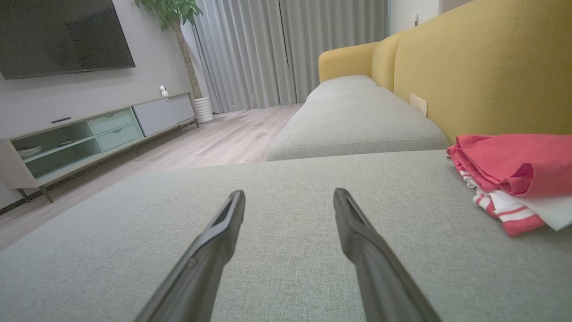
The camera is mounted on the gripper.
sensor-to-TV cabinet near [89, 133] distance ... 1.81 m
the spot at pixel [142, 148] depth estimate ... 2.55 m
the spot at pixel [117, 144] → the TV cabinet near [89, 133] length ... 0.23 m
